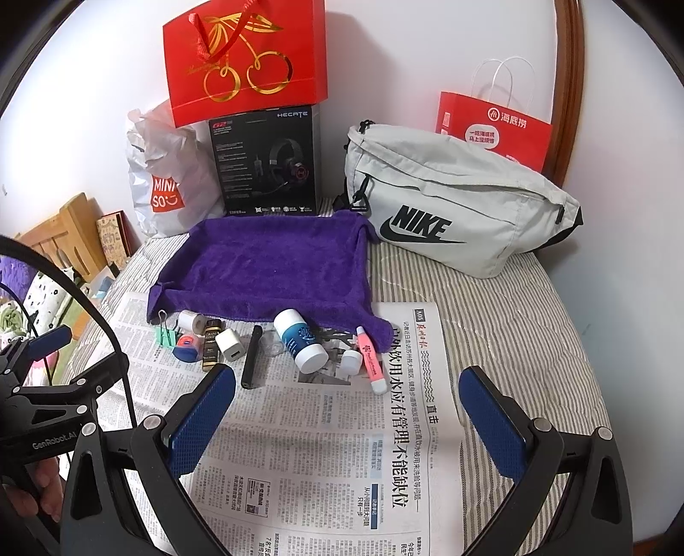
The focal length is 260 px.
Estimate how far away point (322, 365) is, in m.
0.29
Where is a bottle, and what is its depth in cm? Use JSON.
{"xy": [299, 340], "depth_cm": 28.3}
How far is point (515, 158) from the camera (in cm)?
39.8
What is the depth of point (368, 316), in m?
0.31
